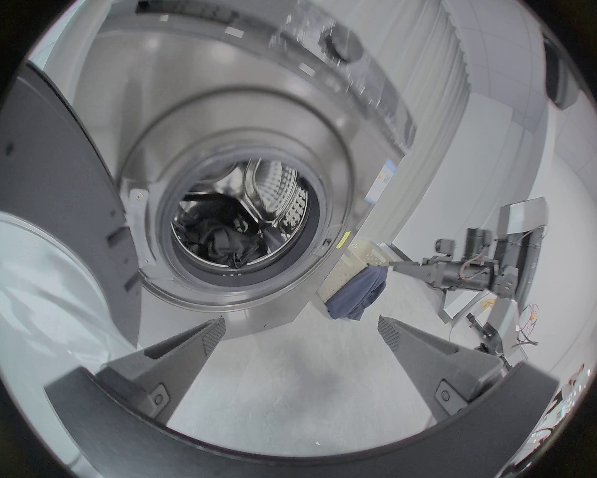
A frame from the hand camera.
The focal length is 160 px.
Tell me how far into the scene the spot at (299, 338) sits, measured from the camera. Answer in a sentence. The camera is separated from the spot at (299, 338) by 63.2 cm.
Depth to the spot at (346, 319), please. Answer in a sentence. Along the camera's viewing axis, the spot at (346, 319) is 82.4 cm out.
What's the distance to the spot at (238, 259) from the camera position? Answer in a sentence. From the viewpoint of this photo, the spot at (238, 259) is 41.3 cm away.
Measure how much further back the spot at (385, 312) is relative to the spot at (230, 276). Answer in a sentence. Relative to the spot at (230, 276), the spot at (385, 312) is further back by 63.0 cm.
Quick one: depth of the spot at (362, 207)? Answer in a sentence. The camera sees the spot at (362, 207) at a depth of 38.2 cm.
